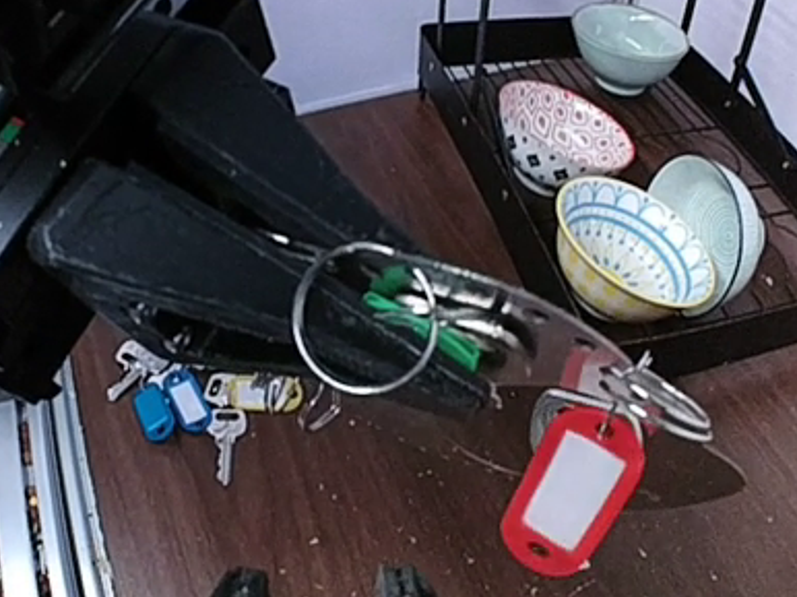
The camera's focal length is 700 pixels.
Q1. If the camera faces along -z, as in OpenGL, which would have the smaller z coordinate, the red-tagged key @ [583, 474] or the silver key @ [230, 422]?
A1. the silver key

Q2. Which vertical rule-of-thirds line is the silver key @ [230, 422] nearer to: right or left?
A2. left

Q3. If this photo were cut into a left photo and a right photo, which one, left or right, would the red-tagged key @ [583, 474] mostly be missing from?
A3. left

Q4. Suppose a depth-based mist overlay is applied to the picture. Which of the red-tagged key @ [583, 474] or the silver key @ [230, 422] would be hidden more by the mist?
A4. the silver key

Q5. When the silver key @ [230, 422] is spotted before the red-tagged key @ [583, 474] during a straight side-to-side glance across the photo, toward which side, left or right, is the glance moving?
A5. right

